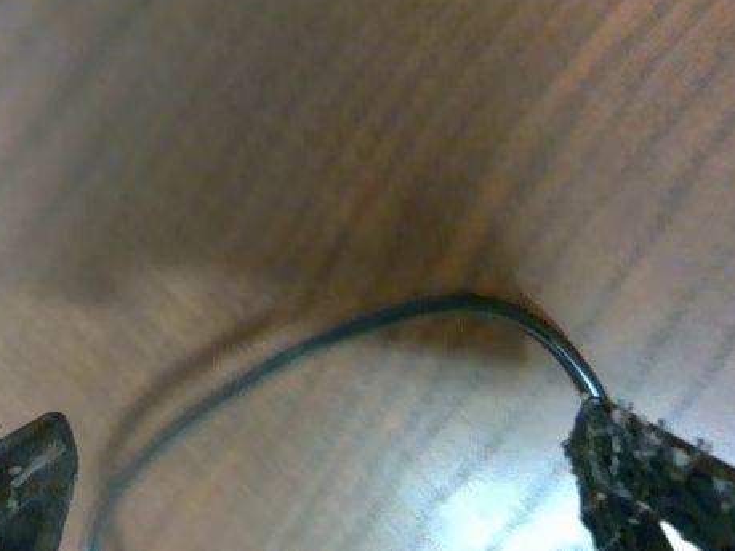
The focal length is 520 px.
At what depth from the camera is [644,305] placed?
113 mm

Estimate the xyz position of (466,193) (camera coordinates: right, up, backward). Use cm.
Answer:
(2.0, 1.7, -11.2)

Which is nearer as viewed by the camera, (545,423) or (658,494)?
(658,494)

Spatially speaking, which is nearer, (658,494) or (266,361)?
(658,494)

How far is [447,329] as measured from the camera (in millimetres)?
117

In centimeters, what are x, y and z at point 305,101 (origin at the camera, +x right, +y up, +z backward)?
(-1.4, 3.8, -11.2)

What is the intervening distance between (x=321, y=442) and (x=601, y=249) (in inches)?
2.98

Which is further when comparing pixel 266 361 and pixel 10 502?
pixel 266 361

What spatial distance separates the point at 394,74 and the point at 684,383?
88mm

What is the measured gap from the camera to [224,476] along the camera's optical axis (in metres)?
0.130

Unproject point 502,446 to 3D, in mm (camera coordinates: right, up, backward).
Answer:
(30, -38, -120)

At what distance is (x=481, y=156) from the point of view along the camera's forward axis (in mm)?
110

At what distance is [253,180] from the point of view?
11.6 centimetres

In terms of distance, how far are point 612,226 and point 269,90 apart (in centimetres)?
7.7

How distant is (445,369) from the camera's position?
119 mm

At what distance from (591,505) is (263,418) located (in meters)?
0.071

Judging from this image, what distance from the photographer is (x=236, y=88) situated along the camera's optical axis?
0.113 meters

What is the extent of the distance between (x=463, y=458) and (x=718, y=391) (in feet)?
0.175

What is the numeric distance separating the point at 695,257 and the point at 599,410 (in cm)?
4.0

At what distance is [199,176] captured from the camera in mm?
117

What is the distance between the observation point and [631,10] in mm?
103
